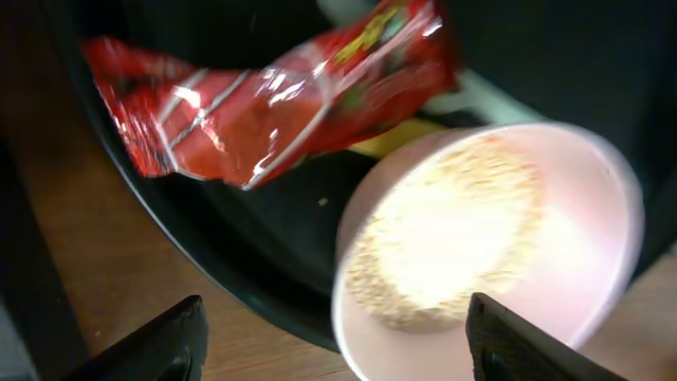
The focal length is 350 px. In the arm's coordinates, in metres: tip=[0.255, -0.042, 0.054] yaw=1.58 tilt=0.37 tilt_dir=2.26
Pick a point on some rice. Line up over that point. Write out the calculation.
Rice: at (445, 247)
Going straight down, the gripper lands at: (298, 233)
Offset right in the image: about 0.066 m
Offset up in the image: about -0.008 m
Image right, in the arm's axes = (cos(yaw), sin(yaw)) = (cos(1.58), sin(1.58)) = (-0.009, 1.000)
Image up, in the arm's axes = (-sin(yaw), cos(yaw)) = (-1.000, -0.009)
Move = offset right * image right + offset up * image up = 0.066 * (-0.009, 1.000) + (-0.008) * (-1.000, -0.009) = (0.007, 0.066) m
New position = tip + move = (0.255, -0.042) + (0.007, 0.066) = (0.262, 0.024) m
Distance to move = sqrt(0.007^2 + 0.066^2) = 0.066 m
Lined up before moving (within 0.02 m)? 0.066 >= 0.02, so no
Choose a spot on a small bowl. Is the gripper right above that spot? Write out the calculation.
Small bowl: at (567, 292)
Going straight down, the gripper lands at: (298, 233)
Offset right in the image: about 0.115 m
Offset up in the image: about -0.025 m
Image right, in the arm's axes = (cos(yaw), sin(yaw)) = (cos(1.58), sin(1.58)) = (-0.009, 1.000)
Image up, in the arm's axes = (-sin(yaw), cos(yaw)) = (-1.000, -0.009)
Move = offset right * image right + offset up * image up = 0.115 * (-0.009, 1.000) + (-0.025) * (-1.000, -0.009) = (0.024, 0.115) m
New position = tip + move = (0.255, -0.042) + (0.024, 0.115) = (0.279, 0.073) m
Distance to move = sqrt(0.024^2 + 0.115^2) = 0.117 m
Lined up (within 0.02 m)? 0.117 >= 0.02, so no
